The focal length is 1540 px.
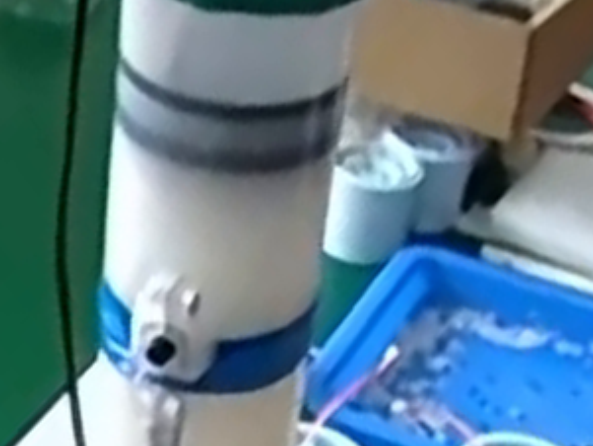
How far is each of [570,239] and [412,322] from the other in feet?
0.428

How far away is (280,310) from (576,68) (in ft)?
2.385

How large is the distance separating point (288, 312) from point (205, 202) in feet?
0.144

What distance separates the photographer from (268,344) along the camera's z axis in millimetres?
387

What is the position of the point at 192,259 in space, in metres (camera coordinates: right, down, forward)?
(-0.025, 0.009, 0.364)

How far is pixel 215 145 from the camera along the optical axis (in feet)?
1.157

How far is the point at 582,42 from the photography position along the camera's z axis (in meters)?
1.063

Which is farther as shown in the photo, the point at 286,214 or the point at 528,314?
the point at 528,314

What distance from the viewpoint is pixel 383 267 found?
2.925 ft

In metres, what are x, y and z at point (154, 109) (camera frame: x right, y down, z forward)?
(-0.032, -0.026, 0.351)

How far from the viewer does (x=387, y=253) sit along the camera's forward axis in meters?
0.892

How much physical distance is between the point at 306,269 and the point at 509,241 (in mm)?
561

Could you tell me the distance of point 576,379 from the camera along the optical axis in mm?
822

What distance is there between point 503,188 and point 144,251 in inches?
24.59

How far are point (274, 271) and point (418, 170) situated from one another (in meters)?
0.529

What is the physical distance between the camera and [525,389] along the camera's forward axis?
790 millimetres

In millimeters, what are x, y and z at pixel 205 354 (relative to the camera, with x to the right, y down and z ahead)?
(-22, 31, 366)

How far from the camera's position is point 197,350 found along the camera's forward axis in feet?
1.192

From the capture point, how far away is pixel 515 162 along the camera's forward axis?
98.6cm

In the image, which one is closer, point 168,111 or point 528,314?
point 168,111
